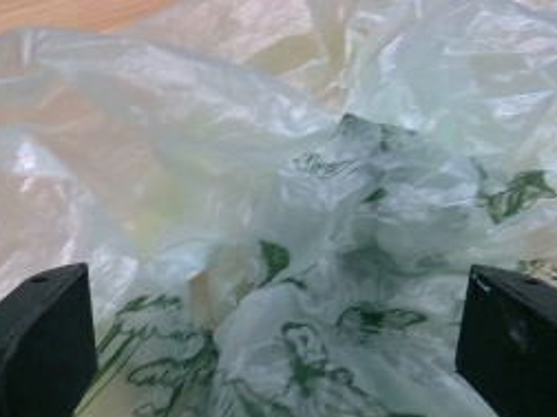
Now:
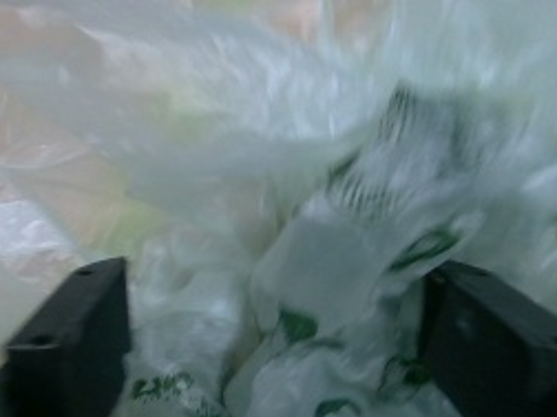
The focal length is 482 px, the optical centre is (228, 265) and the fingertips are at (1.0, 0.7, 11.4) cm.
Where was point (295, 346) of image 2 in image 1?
[272, 279]
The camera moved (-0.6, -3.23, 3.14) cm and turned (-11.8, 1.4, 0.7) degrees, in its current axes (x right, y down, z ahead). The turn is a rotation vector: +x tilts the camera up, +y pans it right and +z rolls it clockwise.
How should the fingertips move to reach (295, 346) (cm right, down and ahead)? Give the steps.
In image 1: (272, 279)
Lens distortion: small
With the camera's turn undone = (272, 279) rotated by (11.8, -1.4, -0.7) degrees = (260, 178)
Shift in y = 178 - 346 = -168 px
Pixels from centre = 178 - 265 = -87 px
Depth = (focal length · move down - pixels from centre · move ahead) / shift = (482 · (-3.23) - (-87) · 3.14) / (-168) = (-1556.86 - (-273.18)) / (-168) = -1283.68 / (-168) = 7.6 cm
Right of the camera = (x - centre x) · depth / focal length = (295 - 228) · 7.6 / 482 = 1.1 cm
Down from the camera = (y - centre y) · depth / focal length = (346 - 265) · 7.6 / 482 = 1.3 cm
Offset = (right, down, depth) - fingertips = (1.1, 1.3, 7.6) - (1.0, 0.7, 11.4) = (0.1, 0.6, -3.8) cm
Between the fingers? maybe
